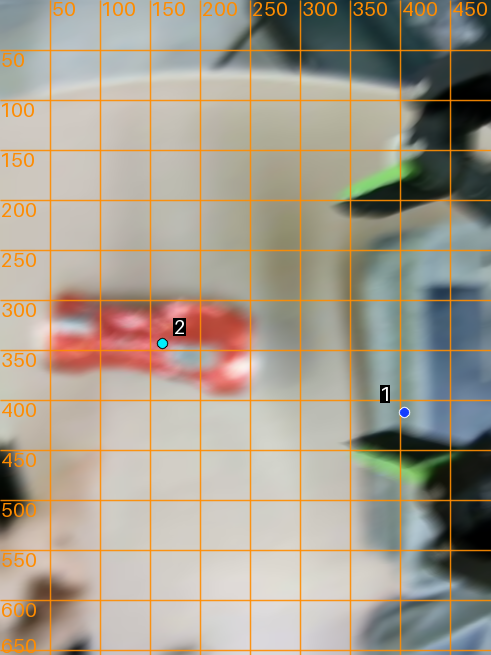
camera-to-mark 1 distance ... 0.241 m
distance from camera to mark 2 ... 0.226 m
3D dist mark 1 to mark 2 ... 0.158 m
